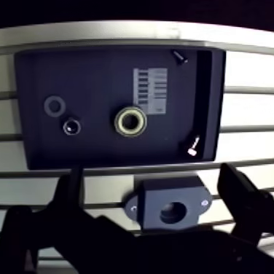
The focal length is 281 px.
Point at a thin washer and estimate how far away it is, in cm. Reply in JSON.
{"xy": [54, 105], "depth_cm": 29.2}
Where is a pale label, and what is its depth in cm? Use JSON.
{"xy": [152, 88], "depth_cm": 29.0}
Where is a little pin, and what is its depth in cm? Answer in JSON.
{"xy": [192, 148], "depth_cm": 30.3}
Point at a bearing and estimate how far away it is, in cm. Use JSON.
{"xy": [130, 120], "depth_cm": 29.8}
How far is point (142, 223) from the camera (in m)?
0.340
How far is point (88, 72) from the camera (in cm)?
28.1
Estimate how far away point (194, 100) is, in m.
0.296
